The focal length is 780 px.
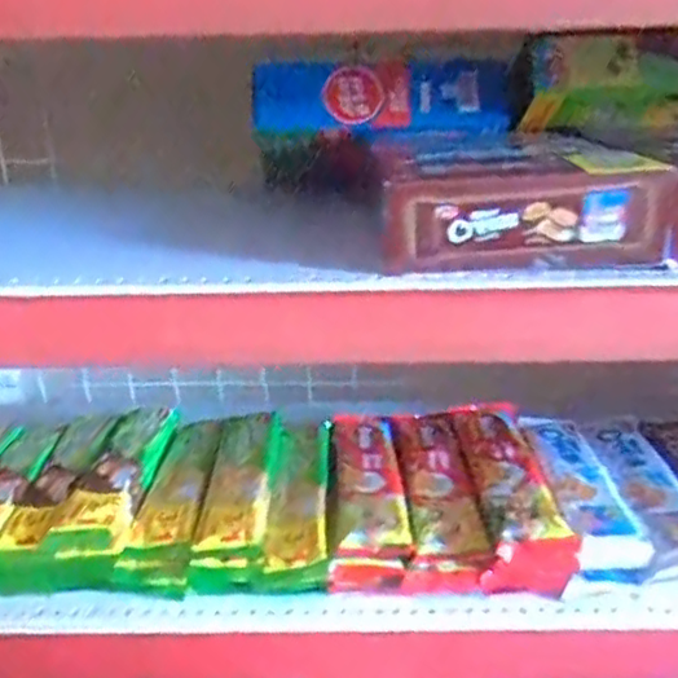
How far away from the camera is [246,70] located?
600 millimetres

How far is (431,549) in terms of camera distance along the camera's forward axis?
55.6cm

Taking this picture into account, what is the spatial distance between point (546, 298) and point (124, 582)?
1.163 ft

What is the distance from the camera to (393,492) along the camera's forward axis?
606mm

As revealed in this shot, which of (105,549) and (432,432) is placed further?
(432,432)

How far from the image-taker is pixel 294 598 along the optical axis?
21.51 inches

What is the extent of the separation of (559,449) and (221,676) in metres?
0.334

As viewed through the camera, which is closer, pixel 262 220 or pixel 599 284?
pixel 599 284

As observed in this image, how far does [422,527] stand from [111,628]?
231mm

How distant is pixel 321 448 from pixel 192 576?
0.179 meters

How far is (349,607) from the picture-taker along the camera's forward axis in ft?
1.791

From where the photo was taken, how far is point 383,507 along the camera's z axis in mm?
595

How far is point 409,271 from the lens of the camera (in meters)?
0.455

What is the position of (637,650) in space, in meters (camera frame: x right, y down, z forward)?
(0.198, 0.207, 0.523)

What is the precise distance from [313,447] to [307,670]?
21.3cm

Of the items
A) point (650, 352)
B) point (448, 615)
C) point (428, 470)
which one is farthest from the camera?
point (428, 470)

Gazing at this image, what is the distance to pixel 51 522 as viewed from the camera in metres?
0.577

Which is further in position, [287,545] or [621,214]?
[287,545]

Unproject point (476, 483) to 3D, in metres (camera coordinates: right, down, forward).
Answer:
(0.106, 0.112, 0.606)

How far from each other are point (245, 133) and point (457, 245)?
0.271 meters

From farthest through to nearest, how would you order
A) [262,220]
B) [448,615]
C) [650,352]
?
[262,220] > [448,615] > [650,352]

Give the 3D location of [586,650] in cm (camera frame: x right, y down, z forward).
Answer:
(16.6, 20.9, 52.7)

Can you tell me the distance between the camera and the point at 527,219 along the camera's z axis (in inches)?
17.43
